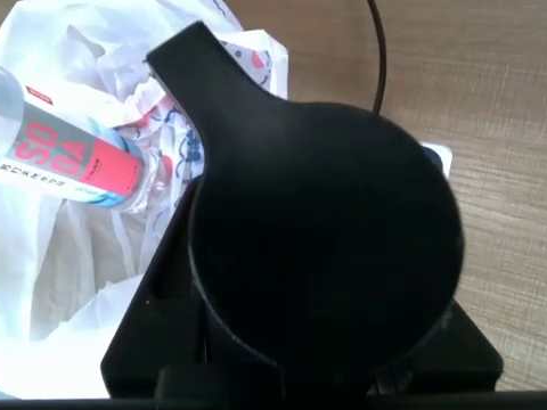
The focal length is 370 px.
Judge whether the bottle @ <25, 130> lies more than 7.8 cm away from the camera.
Yes.
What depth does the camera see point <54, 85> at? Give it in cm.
29.3 cm.
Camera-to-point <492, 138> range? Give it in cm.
26.2 cm.
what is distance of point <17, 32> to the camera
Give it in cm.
23.8 cm.
